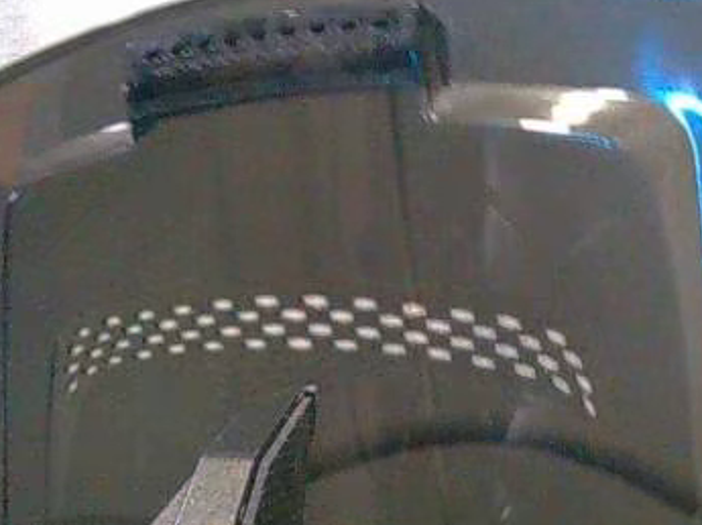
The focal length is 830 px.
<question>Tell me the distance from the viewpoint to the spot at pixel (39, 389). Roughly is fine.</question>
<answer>44 centimeters</answer>
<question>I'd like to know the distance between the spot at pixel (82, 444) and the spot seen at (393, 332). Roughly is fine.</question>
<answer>18 centimeters</answer>
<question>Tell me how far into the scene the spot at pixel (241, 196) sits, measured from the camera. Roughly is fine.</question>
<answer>38 centimeters</answer>
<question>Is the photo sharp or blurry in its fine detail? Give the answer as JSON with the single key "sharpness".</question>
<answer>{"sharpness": "blurry"}</answer>
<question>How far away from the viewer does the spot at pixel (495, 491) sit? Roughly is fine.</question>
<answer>33 centimeters</answer>
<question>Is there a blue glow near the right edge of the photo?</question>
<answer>Yes, there is a bright blue glow near the right edge.</answer>
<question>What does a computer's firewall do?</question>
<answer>A firewall monitors network traffic and blocks connections that its rules don't allow.</answer>
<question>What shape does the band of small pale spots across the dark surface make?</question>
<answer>A curved arch</answer>
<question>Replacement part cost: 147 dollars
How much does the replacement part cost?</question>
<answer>The replacement part costs 147 dollars.</answer>
